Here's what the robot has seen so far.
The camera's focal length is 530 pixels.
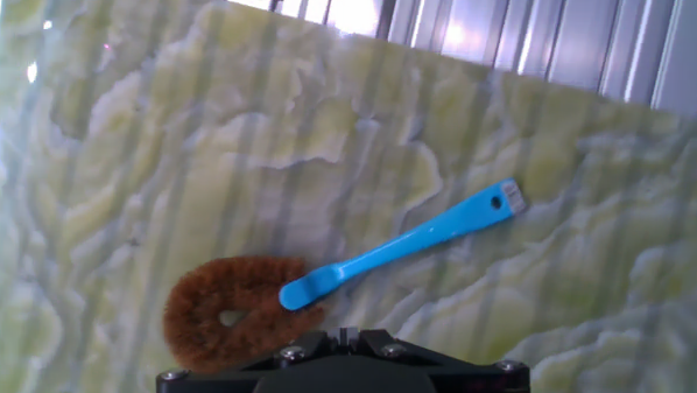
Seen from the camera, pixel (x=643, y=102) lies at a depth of 380mm.
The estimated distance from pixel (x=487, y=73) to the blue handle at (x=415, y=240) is 132mm.
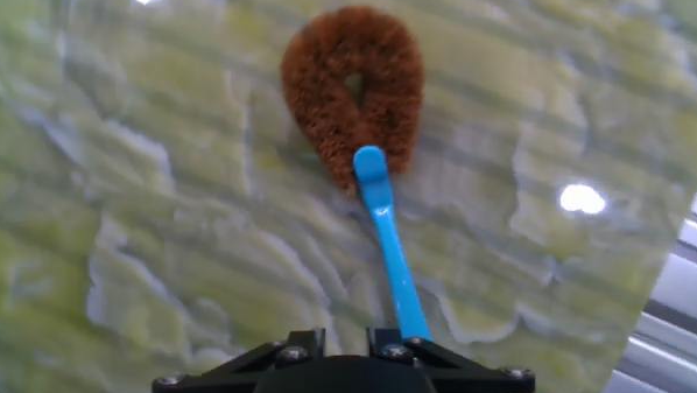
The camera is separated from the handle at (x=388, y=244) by 320mm.
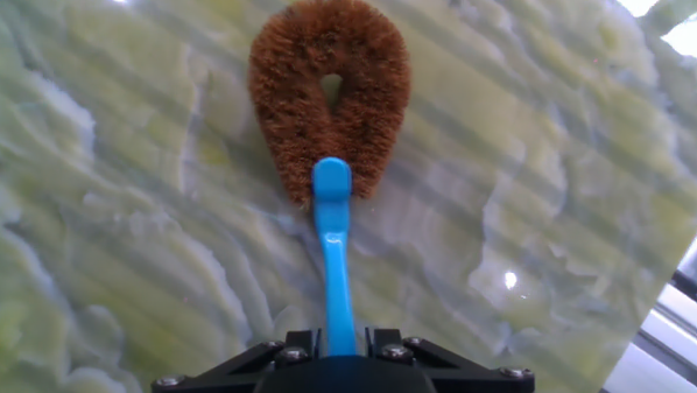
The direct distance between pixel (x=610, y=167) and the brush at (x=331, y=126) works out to 163mm.
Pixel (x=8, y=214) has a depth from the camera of 288mm.
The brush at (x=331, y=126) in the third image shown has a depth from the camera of 262mm.
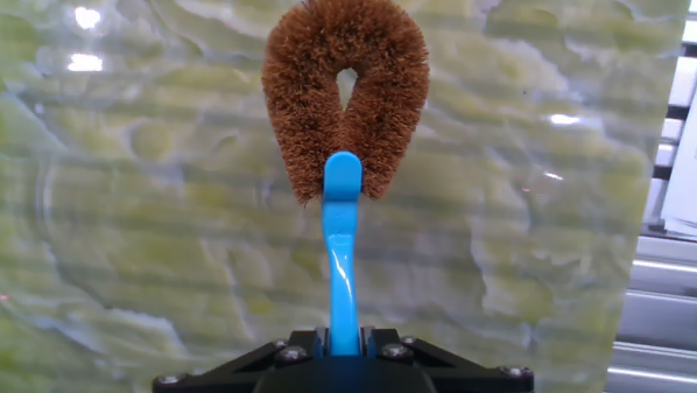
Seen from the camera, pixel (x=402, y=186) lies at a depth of 360mm.
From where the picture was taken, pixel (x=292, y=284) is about 376mm away.
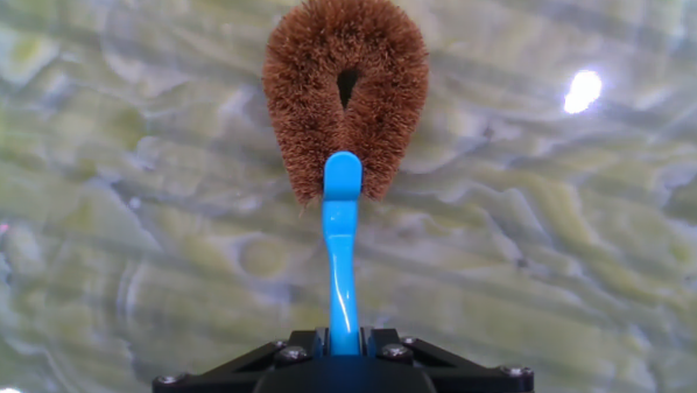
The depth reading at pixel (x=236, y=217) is 312mm.
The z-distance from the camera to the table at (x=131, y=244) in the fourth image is 377mm.
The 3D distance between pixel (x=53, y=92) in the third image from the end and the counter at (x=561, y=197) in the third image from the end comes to 289mm.
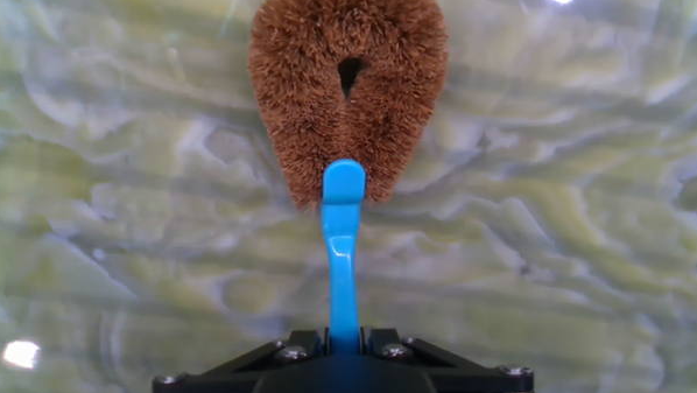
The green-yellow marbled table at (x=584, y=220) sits 279mm from the camera.
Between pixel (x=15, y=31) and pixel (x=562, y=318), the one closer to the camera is pixel (x=15, y=31).
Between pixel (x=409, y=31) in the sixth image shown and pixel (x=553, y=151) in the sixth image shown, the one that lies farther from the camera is pixel (x=553, y=151) in the sixth image shown.
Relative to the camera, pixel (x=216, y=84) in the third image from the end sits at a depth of 356mm.
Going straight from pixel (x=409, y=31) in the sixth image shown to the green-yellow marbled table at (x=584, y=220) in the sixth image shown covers 158mm.
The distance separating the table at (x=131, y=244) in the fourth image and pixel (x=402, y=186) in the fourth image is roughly 197mm.
